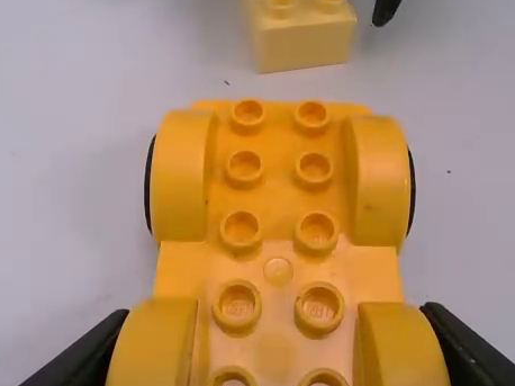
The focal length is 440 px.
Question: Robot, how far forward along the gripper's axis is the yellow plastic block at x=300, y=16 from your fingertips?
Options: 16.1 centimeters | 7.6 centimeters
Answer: 7.6 centimeters

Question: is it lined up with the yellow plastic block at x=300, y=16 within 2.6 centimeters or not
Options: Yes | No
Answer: No

